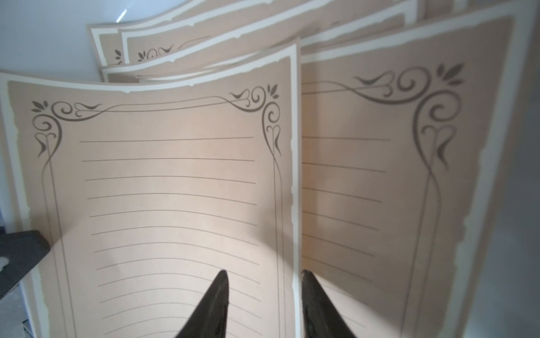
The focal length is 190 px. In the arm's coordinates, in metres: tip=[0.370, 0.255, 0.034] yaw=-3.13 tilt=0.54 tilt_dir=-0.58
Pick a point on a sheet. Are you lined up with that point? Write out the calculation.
Sheet: pixel (154, 177)
Where the gripper would land: (274, 264)
Error right in the image ≈ -0.088 m
Error up in the image ≈ 0.039 m
Image right, in the arm's axes = (cos(yaw), sin(yaw)) = (cos(-3.13), sin(-3.13)) = (-1.000, -0.012)
Image up, in the arm's axes = (-sin(yaw), cos(yaw)) = (0.012, -1.000)
Move = error right · image right + error up · image up = -0.088 · (-1.000, -0.012) + 0.039 · (0.012, -1.000) = (0.088, -0.038) m
New position = tip + move = (0.370, 0.255) + (0.088, -0.038) = (0.458, 0.217) m
Length of the move = √(0.088² + (-0.038)²) = 0.096 m
Lined up (within 0.02 m)? 0.096 ≥ 0.02, so no
